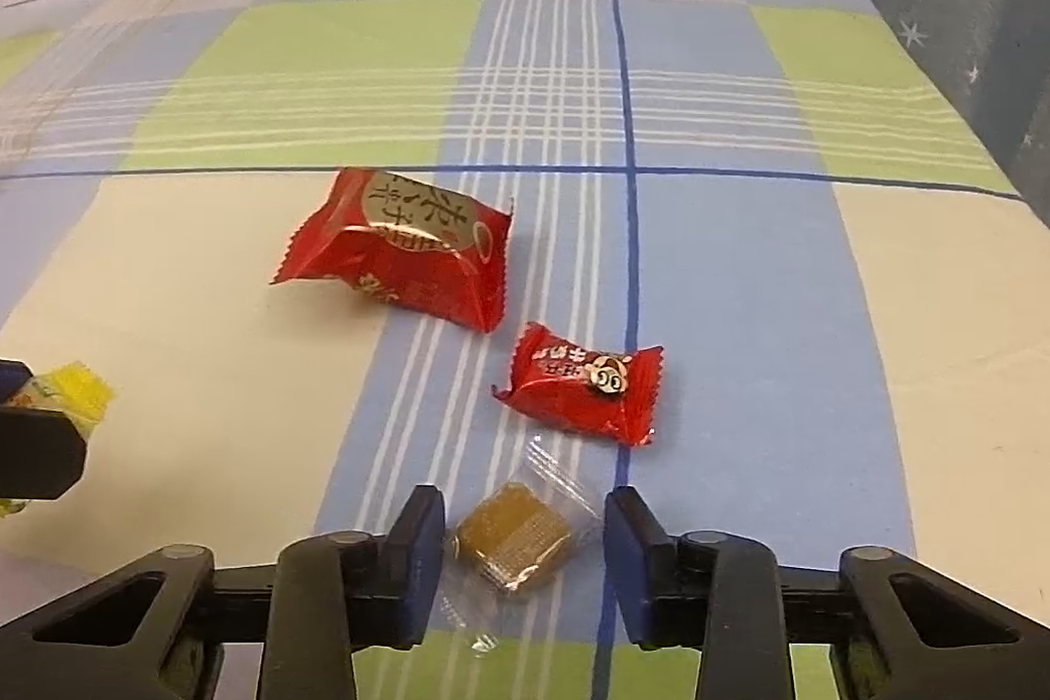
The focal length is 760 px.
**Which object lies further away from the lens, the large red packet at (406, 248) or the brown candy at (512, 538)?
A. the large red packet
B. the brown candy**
A.

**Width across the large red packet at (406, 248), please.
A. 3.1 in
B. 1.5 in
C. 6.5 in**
B.

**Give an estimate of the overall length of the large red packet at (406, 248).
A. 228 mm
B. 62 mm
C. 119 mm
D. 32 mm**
B.

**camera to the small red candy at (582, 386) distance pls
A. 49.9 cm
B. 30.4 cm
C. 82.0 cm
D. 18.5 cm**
D.

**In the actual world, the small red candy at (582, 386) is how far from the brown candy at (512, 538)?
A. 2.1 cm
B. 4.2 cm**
B.

